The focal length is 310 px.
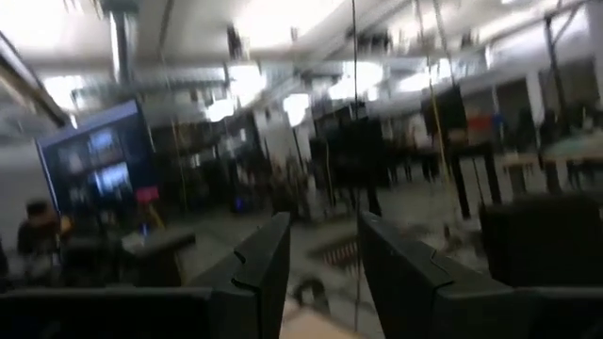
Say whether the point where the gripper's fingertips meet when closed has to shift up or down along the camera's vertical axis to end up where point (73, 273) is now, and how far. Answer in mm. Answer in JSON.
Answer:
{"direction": "down", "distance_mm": 152}

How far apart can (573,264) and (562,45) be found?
10.948ft

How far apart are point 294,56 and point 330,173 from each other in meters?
1.832

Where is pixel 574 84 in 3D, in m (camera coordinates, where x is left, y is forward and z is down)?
(-3.425, 3.787, -1.090)

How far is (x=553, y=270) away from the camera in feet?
5.999

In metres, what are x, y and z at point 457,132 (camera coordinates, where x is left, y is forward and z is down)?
(-1.515, 2.924, -0.378)

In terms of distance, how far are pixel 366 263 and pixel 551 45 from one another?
512.9 cm

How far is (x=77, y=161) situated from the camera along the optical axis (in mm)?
1192

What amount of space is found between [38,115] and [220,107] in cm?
226.0

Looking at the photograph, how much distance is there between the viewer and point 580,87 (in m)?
3.766

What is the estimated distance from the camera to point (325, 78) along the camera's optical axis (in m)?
4.714

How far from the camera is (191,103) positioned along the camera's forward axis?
4849 mm

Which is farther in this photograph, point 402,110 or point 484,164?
point 402,110

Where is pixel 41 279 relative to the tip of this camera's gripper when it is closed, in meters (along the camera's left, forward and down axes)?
(0.415, 0.369, 0.151)

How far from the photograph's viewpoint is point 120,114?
110.7 cm

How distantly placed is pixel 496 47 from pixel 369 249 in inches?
203.12

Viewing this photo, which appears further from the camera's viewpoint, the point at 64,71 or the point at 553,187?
the point at 64,71

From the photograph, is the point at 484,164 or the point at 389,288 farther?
the point at 484,164

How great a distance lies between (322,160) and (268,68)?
65.63 inches

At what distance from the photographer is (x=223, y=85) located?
4876mm

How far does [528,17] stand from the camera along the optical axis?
3971 millimetres

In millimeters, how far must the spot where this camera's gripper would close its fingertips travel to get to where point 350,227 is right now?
4367

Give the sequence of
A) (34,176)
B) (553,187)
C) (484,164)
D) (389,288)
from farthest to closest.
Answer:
(34,176) > (484,164) > (553,187) > (389,288)

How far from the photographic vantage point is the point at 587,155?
1.816m

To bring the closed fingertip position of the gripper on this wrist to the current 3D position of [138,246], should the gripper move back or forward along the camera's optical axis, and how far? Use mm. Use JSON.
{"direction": "forward", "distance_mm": 970}

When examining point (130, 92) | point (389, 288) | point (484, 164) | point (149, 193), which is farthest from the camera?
point (130, 92)

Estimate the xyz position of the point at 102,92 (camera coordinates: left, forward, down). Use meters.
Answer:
(2.460, 3.800, -0.987)
